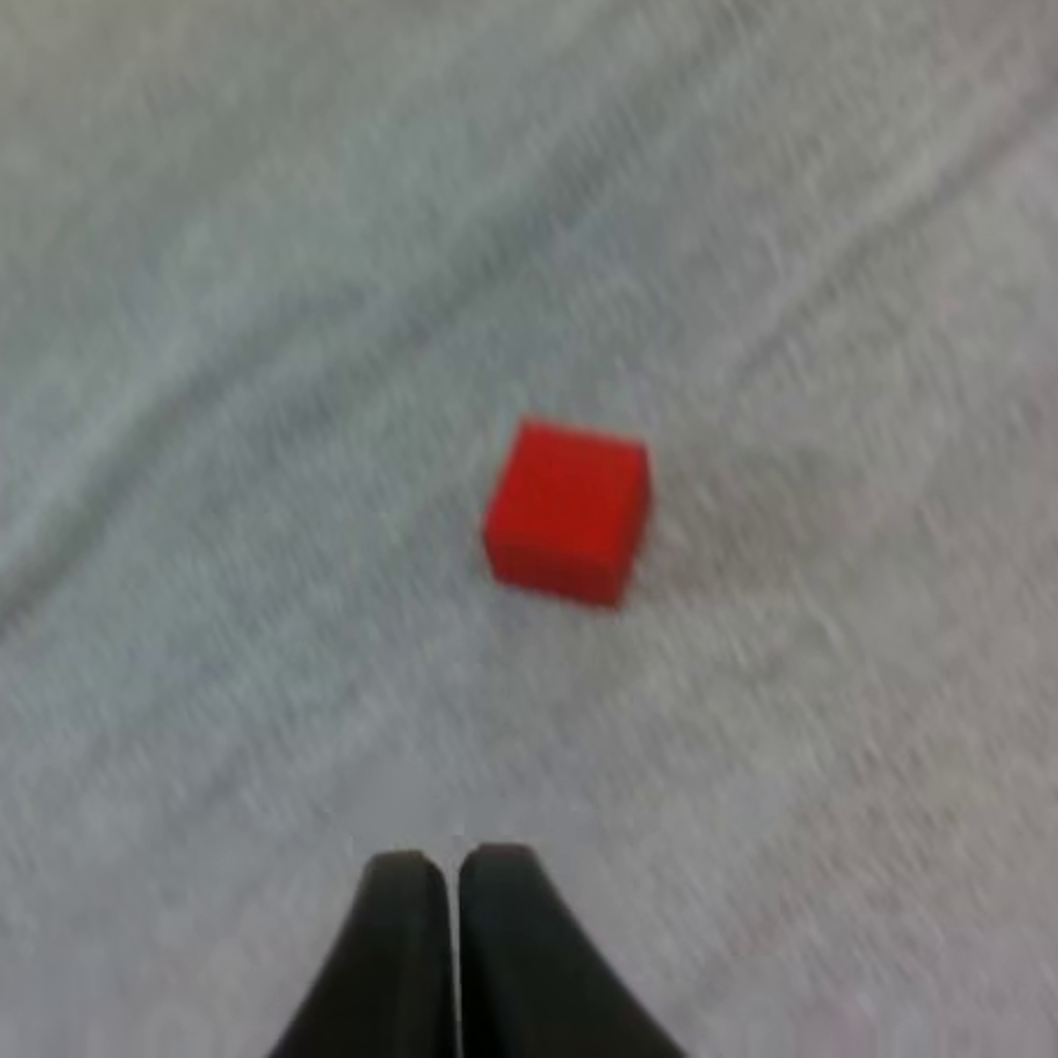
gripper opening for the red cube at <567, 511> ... 46 millimeters
